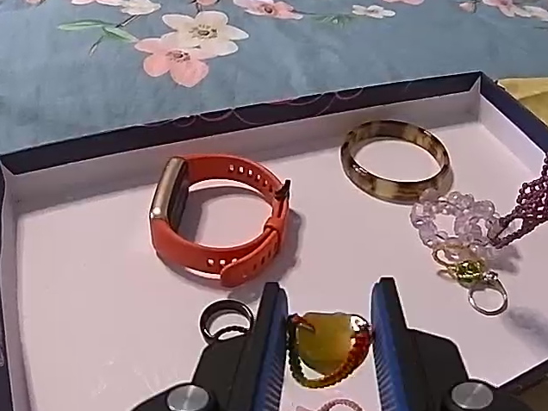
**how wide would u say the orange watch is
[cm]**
~6.2 centimeters

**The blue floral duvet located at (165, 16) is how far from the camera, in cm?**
~55.7 centimeters

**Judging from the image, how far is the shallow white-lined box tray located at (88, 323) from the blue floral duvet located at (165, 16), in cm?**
~43.0 centimeters

